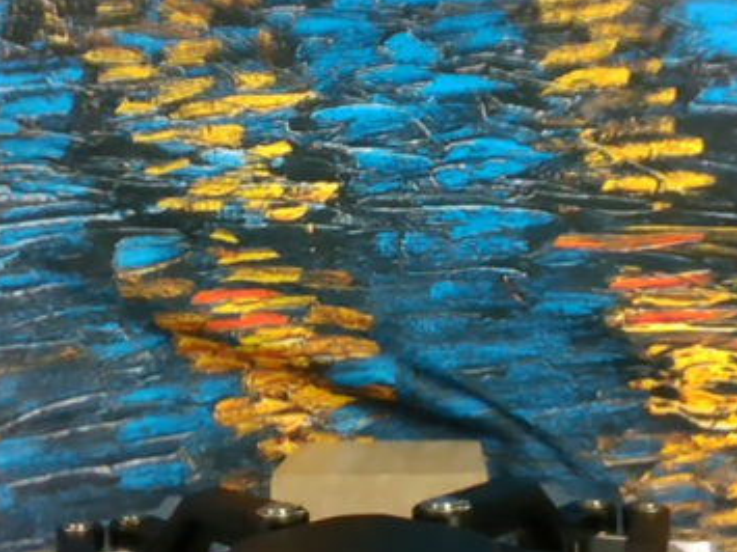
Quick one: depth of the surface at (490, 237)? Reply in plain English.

Approximately 31.5 cm.

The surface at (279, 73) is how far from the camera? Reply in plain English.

Close to 32.2 cm.

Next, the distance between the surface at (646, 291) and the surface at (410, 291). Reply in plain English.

Around 7.8 cm.

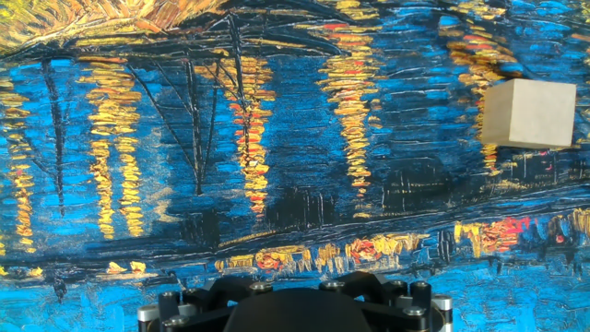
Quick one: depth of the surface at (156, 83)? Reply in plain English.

Approximately 44.3 cm.

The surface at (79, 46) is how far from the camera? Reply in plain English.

Close to 44.2 cm.

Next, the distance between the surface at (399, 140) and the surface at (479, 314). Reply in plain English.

Around 20.9 cm.

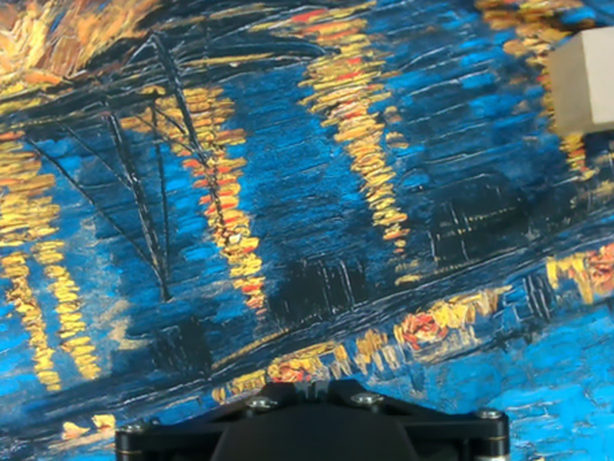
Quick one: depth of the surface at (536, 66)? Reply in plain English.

Approximately 44.0 cm.

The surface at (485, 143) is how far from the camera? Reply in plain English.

Close to 44.2 cm.

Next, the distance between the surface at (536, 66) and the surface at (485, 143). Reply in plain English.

Around 6.6 cm.

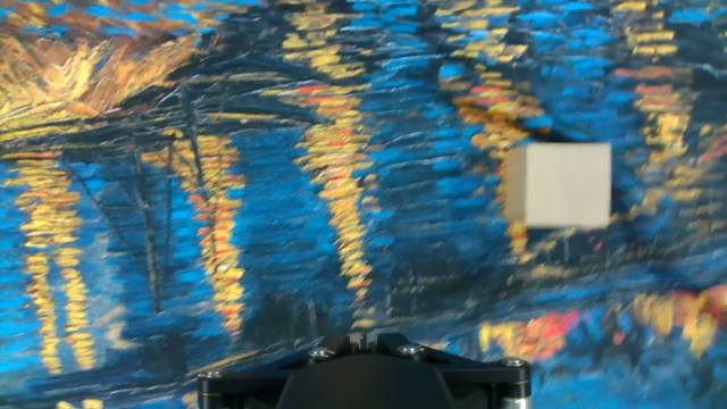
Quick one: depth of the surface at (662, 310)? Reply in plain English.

Approximately 43.5 cm.

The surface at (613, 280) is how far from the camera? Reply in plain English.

Close to 43.6 cm.

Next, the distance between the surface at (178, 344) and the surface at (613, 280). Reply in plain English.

Around 37.7 cm.

